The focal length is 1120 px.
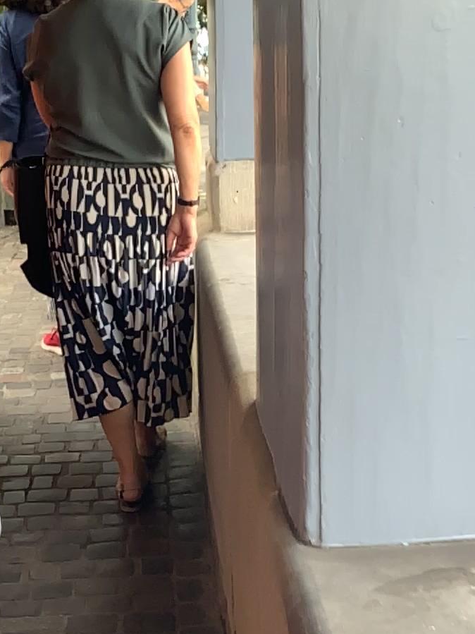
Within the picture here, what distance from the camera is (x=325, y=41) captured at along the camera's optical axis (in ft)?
4.34

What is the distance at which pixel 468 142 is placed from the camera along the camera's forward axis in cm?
135

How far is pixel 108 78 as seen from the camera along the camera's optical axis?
116 inches

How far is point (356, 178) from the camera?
4.42 ft

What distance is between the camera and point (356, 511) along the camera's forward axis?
4.75 feet

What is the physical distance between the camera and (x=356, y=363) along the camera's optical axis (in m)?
1.40

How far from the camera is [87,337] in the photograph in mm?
3133

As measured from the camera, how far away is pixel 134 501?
3.27 metres

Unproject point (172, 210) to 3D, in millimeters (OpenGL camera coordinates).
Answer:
(-180, 292, -3081)

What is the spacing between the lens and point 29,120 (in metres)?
2.99
